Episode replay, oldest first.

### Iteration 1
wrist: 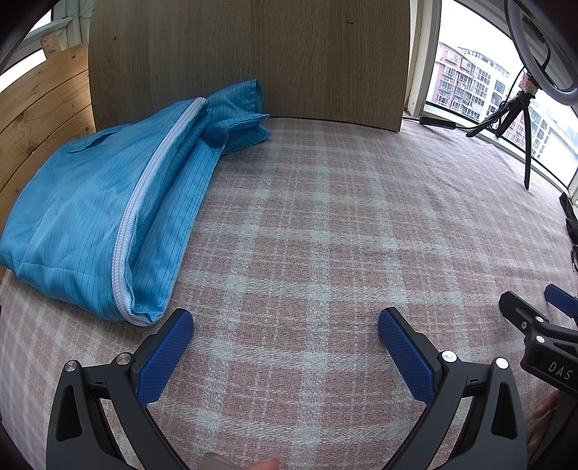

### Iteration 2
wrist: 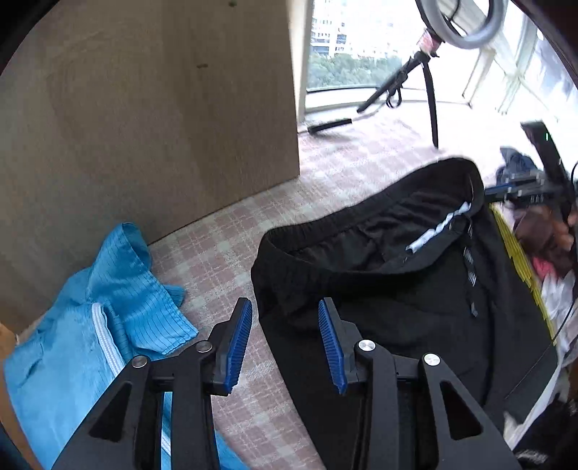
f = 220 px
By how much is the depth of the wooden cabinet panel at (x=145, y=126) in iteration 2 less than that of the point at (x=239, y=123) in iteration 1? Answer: 3.6 centimeters

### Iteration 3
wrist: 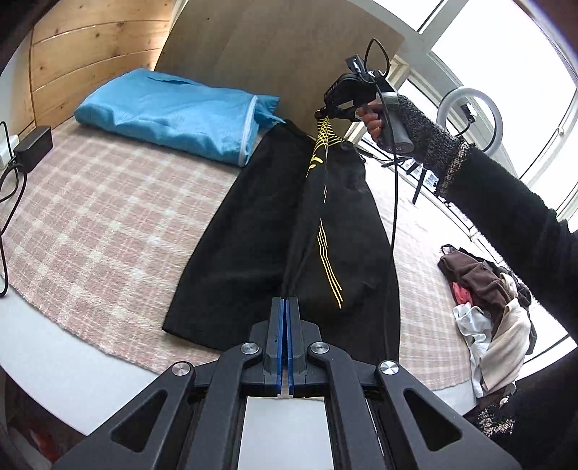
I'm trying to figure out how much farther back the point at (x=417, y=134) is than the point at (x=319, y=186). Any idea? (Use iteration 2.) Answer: 8.4 centimeters
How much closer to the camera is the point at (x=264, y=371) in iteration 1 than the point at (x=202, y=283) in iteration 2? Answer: 8.4 centimeters
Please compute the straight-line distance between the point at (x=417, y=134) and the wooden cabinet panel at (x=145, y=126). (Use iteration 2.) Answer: 41.8 centimeters
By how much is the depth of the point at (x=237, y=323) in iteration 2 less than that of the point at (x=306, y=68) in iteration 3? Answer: 29.5 centimeters
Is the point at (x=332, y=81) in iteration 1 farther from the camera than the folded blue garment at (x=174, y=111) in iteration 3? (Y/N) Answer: N
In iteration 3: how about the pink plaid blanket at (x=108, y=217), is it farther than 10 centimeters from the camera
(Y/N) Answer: Y
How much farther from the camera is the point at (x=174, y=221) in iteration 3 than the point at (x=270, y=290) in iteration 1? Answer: 8.9 centimeters
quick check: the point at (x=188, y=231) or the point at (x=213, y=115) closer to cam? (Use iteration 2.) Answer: the point at (x=213, y=115)
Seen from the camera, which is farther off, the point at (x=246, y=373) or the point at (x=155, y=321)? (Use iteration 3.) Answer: the point at (x=155, y=321)
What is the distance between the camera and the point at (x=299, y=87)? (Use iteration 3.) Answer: 41.7 centimeters
